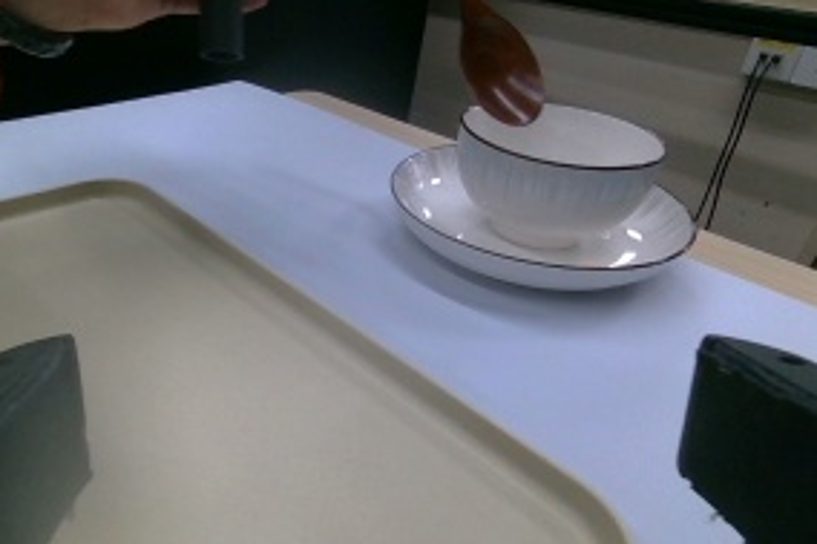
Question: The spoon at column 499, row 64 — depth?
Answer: around 33.5 cm

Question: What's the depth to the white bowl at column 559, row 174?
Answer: around 31.4 cm

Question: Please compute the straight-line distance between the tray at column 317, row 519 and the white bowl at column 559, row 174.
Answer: around 21.1 cm

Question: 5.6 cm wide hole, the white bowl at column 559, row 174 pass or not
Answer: no

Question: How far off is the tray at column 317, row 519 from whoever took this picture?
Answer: around 21.3 cm

